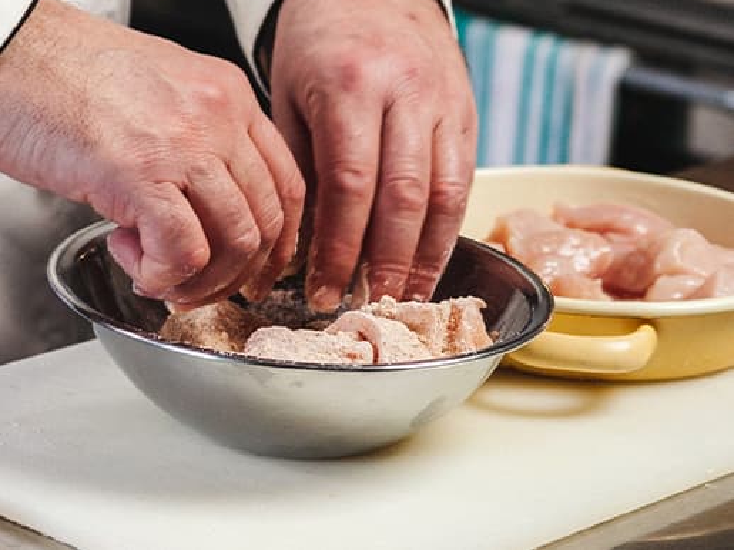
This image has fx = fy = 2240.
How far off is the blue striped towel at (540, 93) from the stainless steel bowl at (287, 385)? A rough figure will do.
About 1.0 meters.

